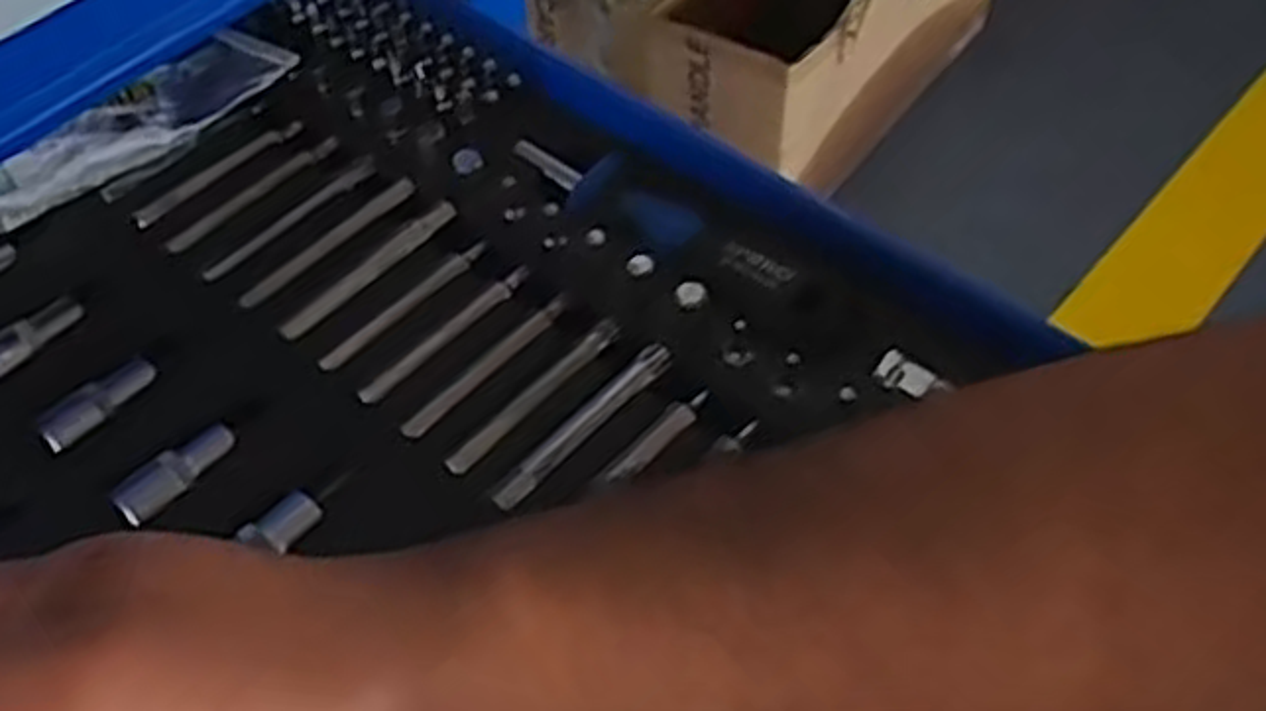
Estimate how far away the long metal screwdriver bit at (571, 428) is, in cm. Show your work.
Edge pixels: (496, 505), (666, 348)
Real size ≈ 6.9 cm
Size in the image = √((666 − 496)² + (505 − 348)²) = 231 px
Focal length ≈ 1260 px
Distance from the camera = focal length × real size / size in the image = 1260 × 6.9 / 231 = 37.6 cm
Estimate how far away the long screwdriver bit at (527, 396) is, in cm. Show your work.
Edge pixels: (449, 471), (612, 326)
Real size ≈ 6.5 cm
Size in the image = √((612 − 449)² + (471 − 326)²) = 218 px
Distance from the camera = focal length × real size / size in the image = 1260 × 6.5 / 218 = 37.6 cm
